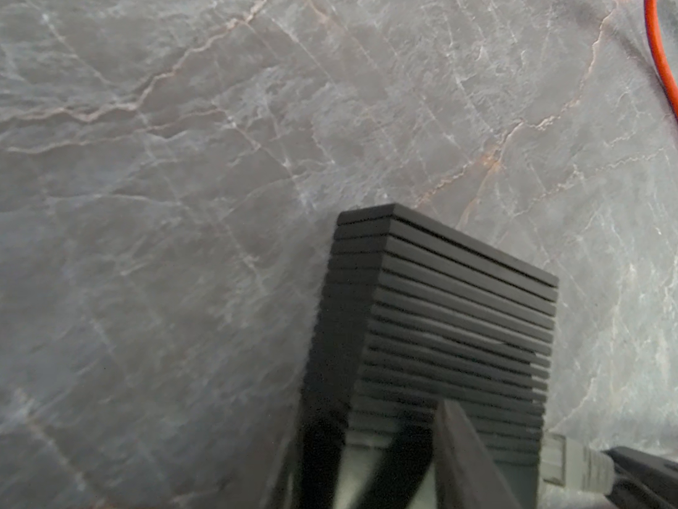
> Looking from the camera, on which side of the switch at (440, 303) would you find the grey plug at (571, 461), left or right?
right
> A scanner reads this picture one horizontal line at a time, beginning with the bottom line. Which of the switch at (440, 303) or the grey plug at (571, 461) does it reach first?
the grey plug
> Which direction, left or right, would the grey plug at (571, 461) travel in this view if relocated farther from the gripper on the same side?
right
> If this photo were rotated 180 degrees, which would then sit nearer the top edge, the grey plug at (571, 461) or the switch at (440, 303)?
the grey plug
